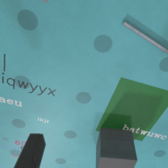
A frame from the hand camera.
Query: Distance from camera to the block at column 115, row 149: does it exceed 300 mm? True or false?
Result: False.
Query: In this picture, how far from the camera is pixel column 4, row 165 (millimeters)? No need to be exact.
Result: 221
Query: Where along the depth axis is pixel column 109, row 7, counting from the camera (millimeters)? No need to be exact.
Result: 106
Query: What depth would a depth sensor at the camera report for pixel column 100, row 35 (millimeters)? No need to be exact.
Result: 116
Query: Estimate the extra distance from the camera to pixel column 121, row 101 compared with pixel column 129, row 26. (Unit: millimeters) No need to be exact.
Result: 40
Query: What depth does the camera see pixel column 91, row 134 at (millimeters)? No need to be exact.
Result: 176
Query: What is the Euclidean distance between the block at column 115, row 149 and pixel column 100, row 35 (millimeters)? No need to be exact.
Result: 98
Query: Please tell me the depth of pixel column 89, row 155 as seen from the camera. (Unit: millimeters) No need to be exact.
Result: 198
